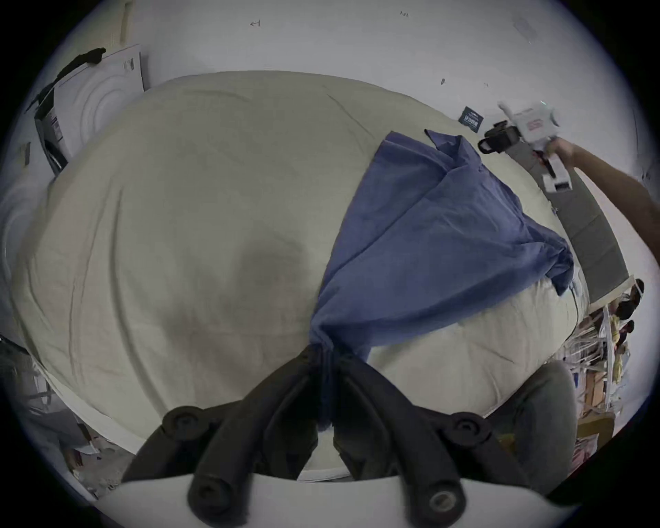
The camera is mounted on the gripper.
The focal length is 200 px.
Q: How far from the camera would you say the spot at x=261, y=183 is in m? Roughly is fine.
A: 0.17 meters
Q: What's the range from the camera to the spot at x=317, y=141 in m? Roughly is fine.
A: 0.23 meters
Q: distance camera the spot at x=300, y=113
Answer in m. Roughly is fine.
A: 0.27 meters
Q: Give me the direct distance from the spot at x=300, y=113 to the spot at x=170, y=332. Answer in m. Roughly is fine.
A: 0.35 meters
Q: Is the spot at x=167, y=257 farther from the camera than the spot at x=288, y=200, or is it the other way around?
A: the spot at x=288, y=200
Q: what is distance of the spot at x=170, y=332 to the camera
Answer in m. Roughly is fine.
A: 0.10 meters
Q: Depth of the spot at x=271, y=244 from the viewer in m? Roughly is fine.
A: 0.15 meters
